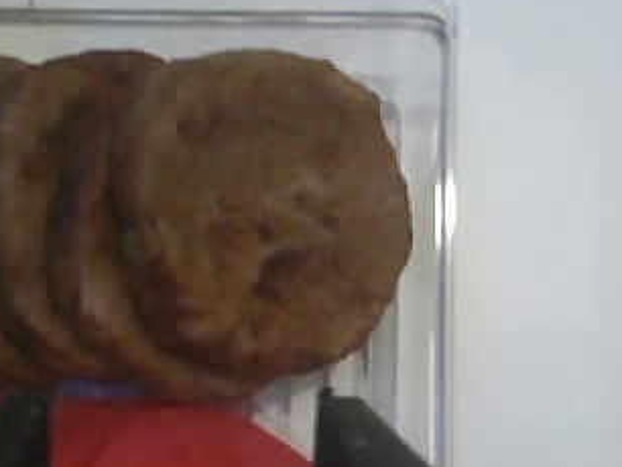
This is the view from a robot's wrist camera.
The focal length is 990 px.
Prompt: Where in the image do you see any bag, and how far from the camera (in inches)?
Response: I can't find the bag in this picture.

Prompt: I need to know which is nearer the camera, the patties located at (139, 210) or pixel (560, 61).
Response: I'd say the patties located at (139, 210).

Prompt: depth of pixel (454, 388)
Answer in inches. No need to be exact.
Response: I'd estimate 12 in.

